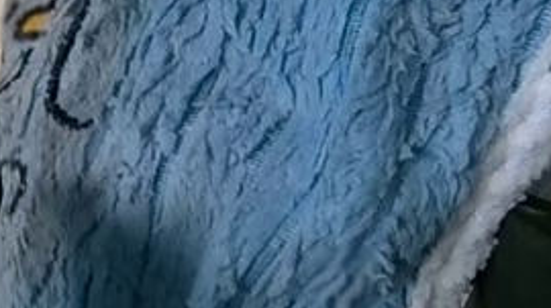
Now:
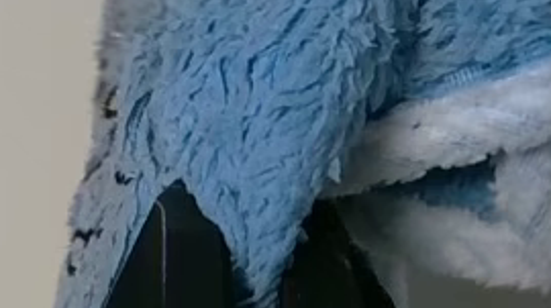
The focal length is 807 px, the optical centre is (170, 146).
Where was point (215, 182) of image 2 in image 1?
moved
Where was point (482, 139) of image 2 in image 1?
moved
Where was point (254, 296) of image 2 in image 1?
moved
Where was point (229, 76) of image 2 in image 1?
moved
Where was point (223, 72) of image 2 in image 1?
moved
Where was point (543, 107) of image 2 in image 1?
moved
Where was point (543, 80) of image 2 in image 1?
moved
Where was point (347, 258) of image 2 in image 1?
on the gripper
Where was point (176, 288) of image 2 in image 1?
on the gripper
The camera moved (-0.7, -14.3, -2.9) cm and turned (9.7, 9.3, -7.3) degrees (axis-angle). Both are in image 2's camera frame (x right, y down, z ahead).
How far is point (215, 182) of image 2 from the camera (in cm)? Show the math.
Same point in image 1: it moved, so can't triangulate
Estimated depth ≈ 10.0 cm
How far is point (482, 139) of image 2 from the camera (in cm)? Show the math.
Same point in image 1: it moved, so can't triangulate
Estimated depth ≈ 9.8 cm
